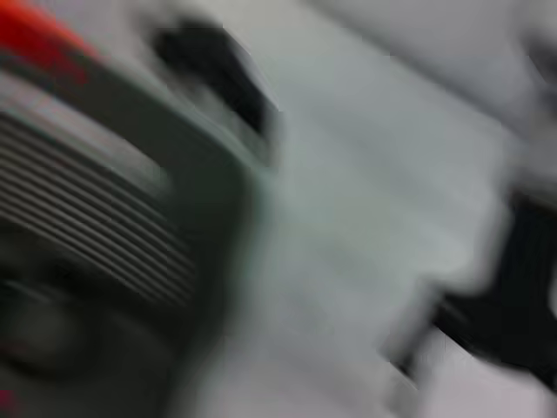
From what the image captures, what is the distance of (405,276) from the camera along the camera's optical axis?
0.520 m

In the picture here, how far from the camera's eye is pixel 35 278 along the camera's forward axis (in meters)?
0.366

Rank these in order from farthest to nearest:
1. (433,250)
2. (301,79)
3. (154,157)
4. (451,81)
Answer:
(451,81), (301,79), (433,250), (154,157)

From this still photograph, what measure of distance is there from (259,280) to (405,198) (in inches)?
8.75

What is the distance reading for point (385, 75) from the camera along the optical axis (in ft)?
2.381

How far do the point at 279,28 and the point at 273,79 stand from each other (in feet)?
0.347

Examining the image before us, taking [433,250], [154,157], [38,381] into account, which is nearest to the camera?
[154,157]

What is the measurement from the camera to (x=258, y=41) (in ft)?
2.152

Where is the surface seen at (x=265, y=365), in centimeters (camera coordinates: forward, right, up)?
(40.9, -0.6, -11.8)

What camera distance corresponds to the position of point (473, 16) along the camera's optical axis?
734mm

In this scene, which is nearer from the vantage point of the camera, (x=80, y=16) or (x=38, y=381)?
(x=38, y=381)

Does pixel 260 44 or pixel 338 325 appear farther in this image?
pixel 260 44

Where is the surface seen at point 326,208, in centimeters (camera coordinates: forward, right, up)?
(53.4, 5.5, 0.4)

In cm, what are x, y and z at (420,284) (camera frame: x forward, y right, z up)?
(52.1, 14.5, -7.1)

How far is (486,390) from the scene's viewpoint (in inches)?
18.57

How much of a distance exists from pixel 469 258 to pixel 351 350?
0.666 ft

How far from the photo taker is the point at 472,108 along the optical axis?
0.763 meters

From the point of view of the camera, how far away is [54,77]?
263 millimetres

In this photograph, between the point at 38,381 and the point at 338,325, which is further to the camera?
the point at 338,325

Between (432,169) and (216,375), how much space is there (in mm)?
384

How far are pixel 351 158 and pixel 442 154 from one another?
14.4 cm

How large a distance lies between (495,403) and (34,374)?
37.3 centimetres

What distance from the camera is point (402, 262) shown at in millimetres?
530
